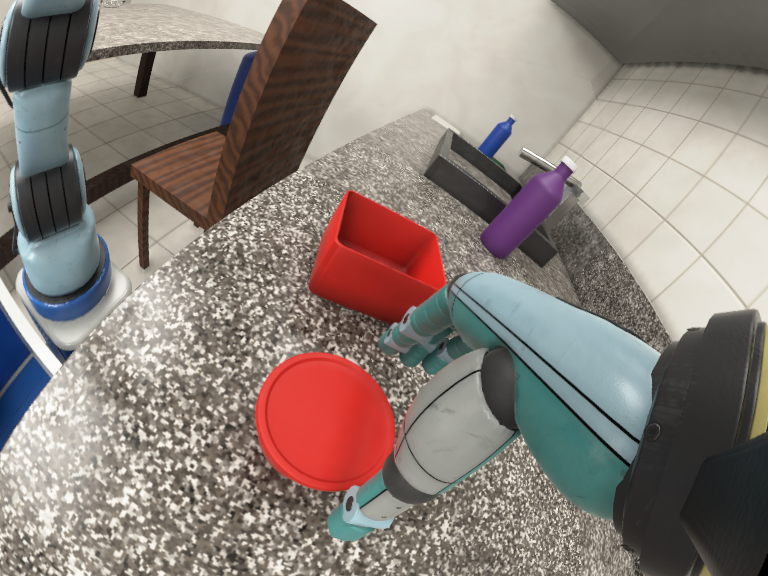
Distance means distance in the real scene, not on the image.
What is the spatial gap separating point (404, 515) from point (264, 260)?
30.4 centimetres

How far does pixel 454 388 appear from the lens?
0.085 m

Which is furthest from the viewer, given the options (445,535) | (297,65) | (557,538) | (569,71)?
(569,71)

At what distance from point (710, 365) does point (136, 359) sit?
0.307 metres

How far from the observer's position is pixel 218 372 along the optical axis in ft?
0.743

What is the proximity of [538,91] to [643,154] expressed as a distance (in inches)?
44.56

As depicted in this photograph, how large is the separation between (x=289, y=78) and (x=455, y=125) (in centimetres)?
181.2

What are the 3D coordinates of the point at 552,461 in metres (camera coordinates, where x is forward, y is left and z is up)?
(0.055, -0.039, -0.040)

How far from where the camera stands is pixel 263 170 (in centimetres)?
84.2

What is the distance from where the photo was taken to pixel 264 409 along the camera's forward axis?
17.5 centimetres

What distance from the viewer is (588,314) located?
7.5cm

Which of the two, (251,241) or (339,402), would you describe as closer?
(339,402)

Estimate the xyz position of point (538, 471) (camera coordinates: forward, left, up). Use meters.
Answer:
(0.336, -0.216, -0.257)

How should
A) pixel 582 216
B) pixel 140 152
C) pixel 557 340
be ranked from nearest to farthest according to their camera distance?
pixel 557 340, pixel 582 216, pixel 140 152

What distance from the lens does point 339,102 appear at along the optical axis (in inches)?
84.15

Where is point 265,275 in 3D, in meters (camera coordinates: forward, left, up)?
(0.320, 0.131, 0.014)

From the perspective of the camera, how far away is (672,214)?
0.715 metres

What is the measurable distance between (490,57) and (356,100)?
1091 mm

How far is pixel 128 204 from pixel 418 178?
153.5 cm

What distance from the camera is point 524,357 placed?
74 millimetres

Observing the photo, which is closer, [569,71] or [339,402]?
[339,402]

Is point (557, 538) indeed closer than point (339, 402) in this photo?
No

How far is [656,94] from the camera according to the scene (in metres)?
0.944
